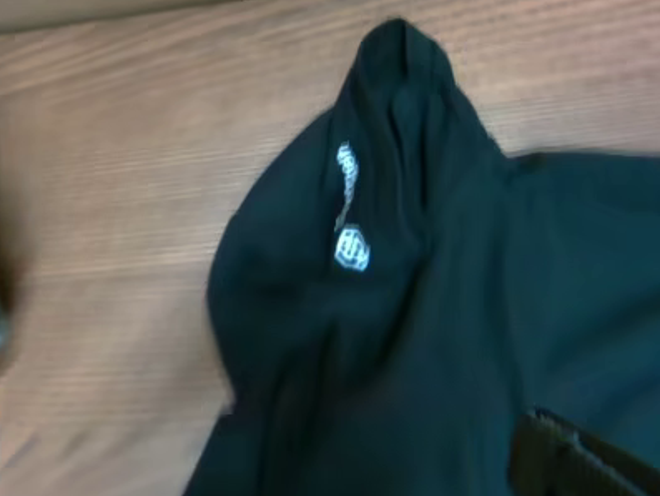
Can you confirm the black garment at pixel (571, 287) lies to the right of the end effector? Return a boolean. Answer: True
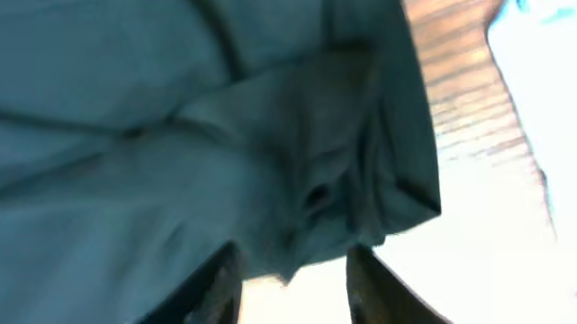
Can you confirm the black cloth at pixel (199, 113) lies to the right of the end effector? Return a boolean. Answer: False
